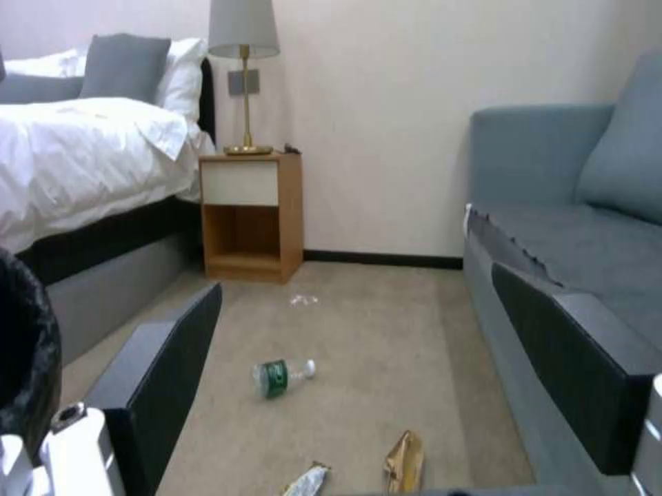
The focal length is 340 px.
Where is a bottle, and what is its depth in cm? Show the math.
Pixel: (274, 377)
Endpoints: (255, 383), (315, 371)
Apparent size = √((315 − 255)² + (383 − 371)²) = 61 px
Actual size ≈ 16.6 cm
Distance from the camera = focal length × actual size / apparent size = 340 × 16.6 / 61 = 92.5 cm
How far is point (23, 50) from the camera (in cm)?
200.8
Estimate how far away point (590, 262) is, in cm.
63.1
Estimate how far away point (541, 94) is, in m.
1.482
